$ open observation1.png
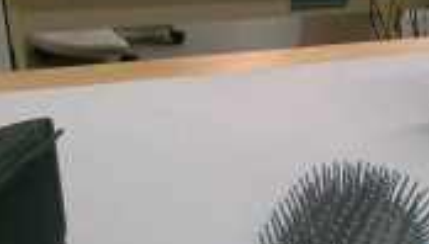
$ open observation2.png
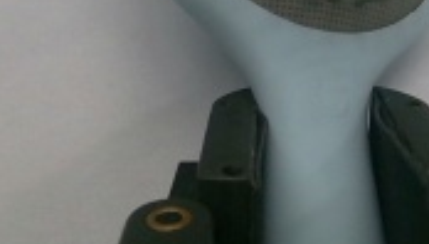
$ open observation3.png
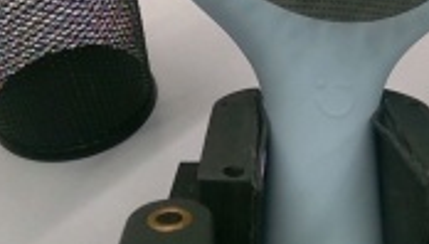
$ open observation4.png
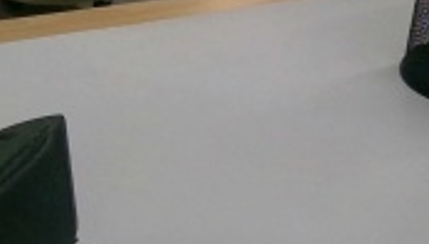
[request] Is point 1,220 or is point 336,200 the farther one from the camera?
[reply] point 336,200
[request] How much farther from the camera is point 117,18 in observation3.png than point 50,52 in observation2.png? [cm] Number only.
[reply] 9.8
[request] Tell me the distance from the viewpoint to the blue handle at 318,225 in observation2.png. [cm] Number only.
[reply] 8.2
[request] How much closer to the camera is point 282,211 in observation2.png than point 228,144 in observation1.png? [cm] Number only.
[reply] 28.2
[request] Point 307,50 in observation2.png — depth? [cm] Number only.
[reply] 9.1
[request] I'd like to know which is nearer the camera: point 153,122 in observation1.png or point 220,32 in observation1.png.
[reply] point 153,122 in observation1.png
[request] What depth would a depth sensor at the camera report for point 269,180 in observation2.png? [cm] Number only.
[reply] 8.7
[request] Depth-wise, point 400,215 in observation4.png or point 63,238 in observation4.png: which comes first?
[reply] point 63,238 in observation4.png
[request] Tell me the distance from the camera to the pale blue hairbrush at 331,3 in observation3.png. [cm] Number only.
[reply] 9.0
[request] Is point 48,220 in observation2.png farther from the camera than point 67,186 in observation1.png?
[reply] No.
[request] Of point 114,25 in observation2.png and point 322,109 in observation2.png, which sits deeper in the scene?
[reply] point 114,25 in observation2.png
